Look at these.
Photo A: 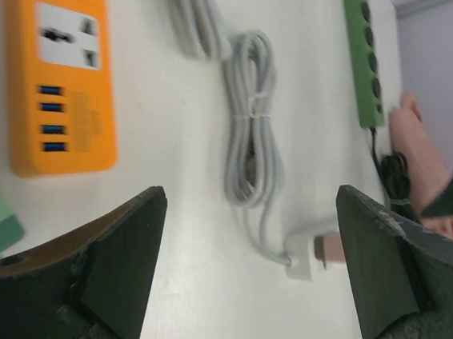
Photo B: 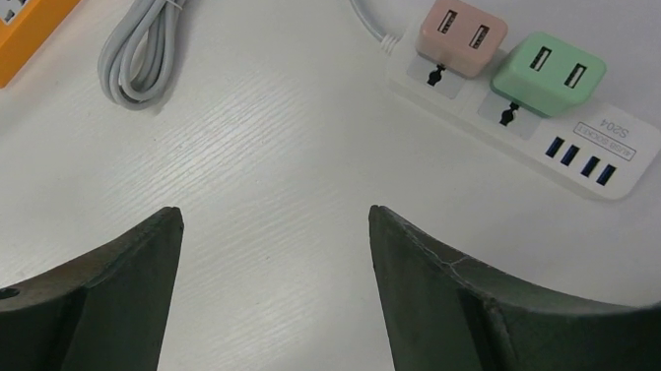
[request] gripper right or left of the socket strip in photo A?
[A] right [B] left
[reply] A
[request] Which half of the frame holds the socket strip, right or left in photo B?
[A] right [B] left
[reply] A
